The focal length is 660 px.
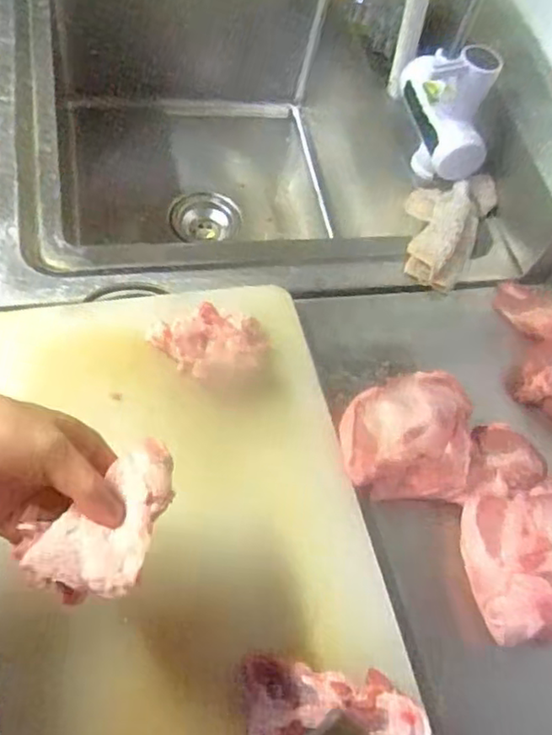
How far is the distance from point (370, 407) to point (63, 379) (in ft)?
0.868

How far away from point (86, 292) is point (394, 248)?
1.067 feet

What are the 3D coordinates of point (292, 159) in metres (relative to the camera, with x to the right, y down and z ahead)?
(0.027, -0.350, 1.107)

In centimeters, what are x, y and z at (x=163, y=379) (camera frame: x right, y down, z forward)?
(-9.7, 1.0, 56.5)

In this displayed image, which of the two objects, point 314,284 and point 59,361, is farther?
point 314,284

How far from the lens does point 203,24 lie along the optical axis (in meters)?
1.130

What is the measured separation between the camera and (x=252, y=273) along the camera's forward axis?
667 mm

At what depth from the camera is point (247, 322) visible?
1.935ft

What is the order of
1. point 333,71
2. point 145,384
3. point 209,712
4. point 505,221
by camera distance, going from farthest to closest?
1. point 333,71
2. point 505,221
3. point 145,384
4. point 209,712

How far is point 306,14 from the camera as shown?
40.39 inches

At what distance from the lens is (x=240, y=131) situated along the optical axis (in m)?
1.114

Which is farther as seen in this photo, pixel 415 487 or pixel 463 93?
pixel 463 93

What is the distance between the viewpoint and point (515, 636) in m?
0.509

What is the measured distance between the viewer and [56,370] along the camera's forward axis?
0.557 m

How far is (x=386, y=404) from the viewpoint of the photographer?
1.885 feet

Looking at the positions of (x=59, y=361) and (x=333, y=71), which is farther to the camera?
(x=333, y=71)

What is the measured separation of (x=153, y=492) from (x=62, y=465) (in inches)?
2.29

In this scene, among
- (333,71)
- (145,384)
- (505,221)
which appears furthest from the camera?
(333,71)

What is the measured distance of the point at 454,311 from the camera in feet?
2.247

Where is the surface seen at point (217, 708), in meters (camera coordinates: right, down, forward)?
(-0.040, 0.232, 0.447)

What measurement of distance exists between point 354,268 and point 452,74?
22.6cm

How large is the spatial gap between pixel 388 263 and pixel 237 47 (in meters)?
0.654

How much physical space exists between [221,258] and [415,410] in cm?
25.5
